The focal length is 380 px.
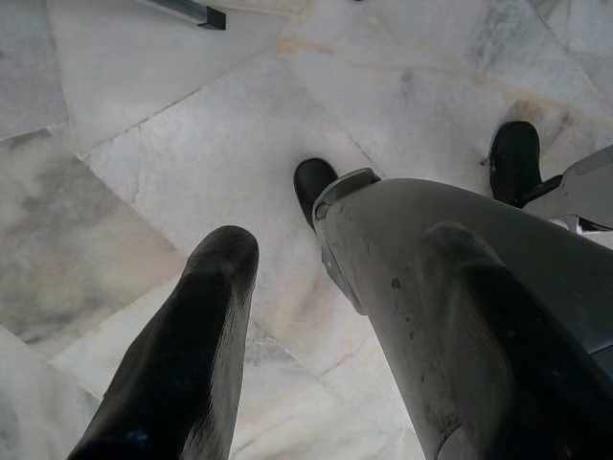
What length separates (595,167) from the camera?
38.2 centimetres

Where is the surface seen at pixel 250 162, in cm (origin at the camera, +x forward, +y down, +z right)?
(56.6, -10.2, -8.7)

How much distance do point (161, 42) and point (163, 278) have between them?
0.34m

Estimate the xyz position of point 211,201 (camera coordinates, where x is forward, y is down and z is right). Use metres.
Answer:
(0.572, -0.045, -0.147)

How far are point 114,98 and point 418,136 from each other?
0.44 metres

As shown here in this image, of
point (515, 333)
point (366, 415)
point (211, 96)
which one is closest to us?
point (515, 333)

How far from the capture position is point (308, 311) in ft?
2.01

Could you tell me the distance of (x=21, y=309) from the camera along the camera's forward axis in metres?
0.58

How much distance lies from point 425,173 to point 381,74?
0.16 m

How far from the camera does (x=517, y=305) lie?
0.07 m

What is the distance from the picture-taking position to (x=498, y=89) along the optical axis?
0.57m

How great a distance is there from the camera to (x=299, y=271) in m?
0.60

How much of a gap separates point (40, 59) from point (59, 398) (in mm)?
521

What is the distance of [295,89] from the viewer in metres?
0.55

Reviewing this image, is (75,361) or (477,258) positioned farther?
(75,361)

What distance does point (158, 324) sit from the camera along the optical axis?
0.206 ft

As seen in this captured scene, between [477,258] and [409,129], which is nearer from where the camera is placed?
[477,258]

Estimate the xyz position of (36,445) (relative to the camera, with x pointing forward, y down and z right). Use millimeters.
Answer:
(635, 359, -460)

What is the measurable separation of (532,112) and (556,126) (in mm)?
45

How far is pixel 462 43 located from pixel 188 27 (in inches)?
15.31

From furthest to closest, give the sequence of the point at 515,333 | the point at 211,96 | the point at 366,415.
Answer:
the point at 366,415
the point at 211,96
the point at 515,333

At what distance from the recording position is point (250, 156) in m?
0.56
